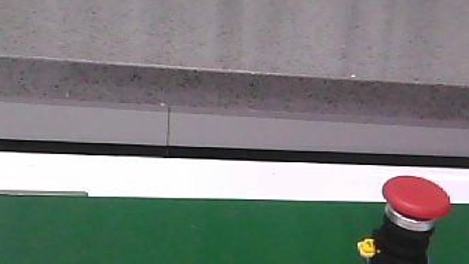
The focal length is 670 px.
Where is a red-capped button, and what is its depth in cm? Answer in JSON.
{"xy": [418, 198], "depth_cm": 37.5}
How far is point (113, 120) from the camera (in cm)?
63.2
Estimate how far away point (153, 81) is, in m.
0.61
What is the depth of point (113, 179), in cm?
61.0
